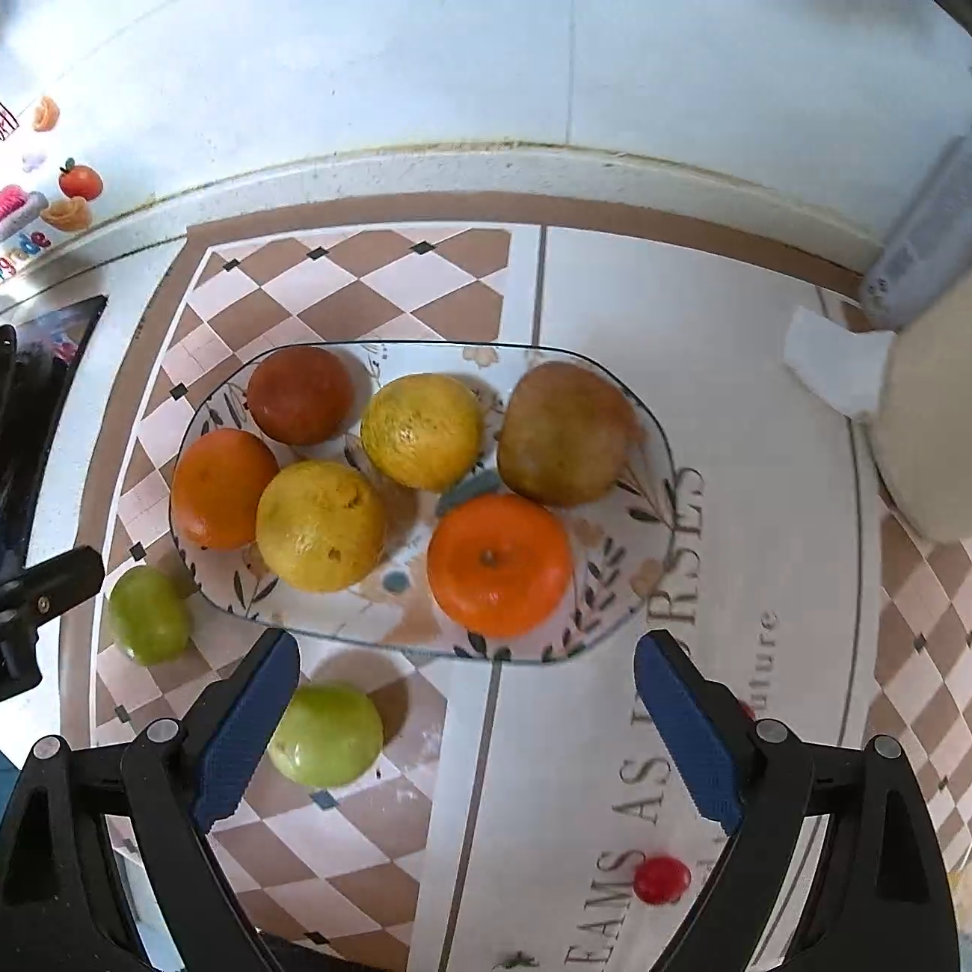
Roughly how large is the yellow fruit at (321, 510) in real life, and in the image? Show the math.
Actual size ≈ 5.7 cm
Edges: (321, 461), (321, 591)
Apparent size = 591 - 461 = 130 px
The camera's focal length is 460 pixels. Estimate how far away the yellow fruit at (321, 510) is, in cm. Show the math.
Depth = focal length * actual size / apparent size = 460 * 5.7 / 130 = 20.2 cm
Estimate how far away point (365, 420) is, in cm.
20.5
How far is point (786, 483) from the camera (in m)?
0.229
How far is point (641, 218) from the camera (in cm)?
27.9
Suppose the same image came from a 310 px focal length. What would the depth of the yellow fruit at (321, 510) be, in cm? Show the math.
Depth = focal length * actual size / apparent size = 310 * 5.7 / 130 = 13.6 cm
